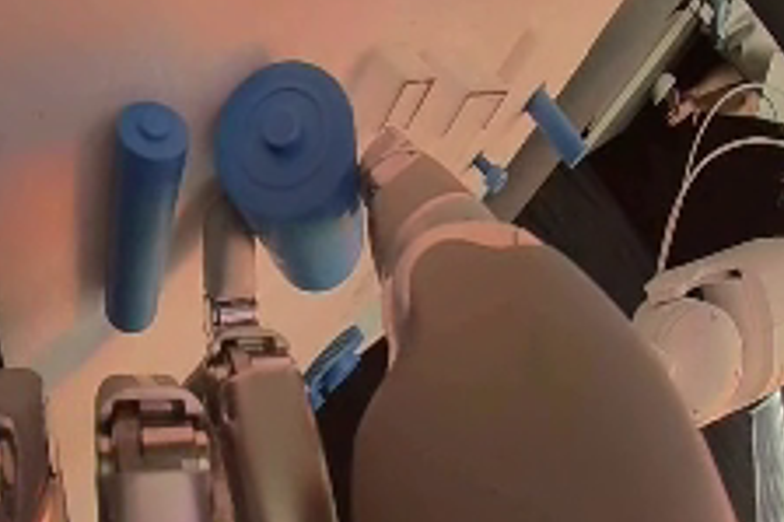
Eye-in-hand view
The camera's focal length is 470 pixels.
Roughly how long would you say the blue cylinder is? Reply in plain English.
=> The longest measurement of the blue cylinder is around 1.9 in.
